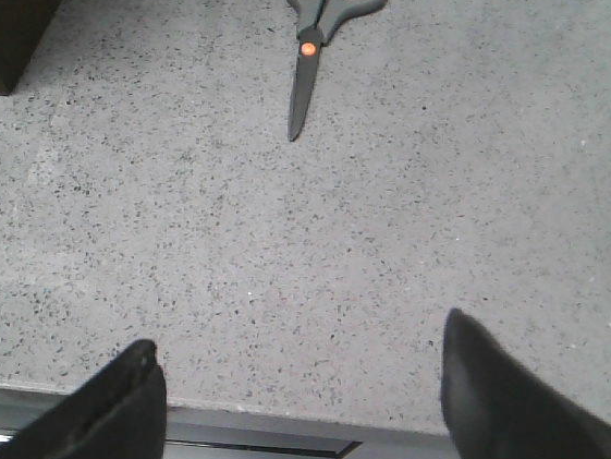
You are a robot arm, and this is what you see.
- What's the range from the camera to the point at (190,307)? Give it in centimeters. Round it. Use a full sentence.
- Measured from the camera, the point at (190,307) is 28 cm away.
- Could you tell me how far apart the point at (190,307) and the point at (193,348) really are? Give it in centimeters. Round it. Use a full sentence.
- Going straight from the point at (190,307) to the point at (193,348) covers 2 cm.
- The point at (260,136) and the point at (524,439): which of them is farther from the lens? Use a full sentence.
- Between the point at (260,136) and the point at (524,439), the more distant from the lens is the point at (260,136).
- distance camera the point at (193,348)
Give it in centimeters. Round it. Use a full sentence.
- Measured from the camera, the point at (193,348) is 27 cm away.
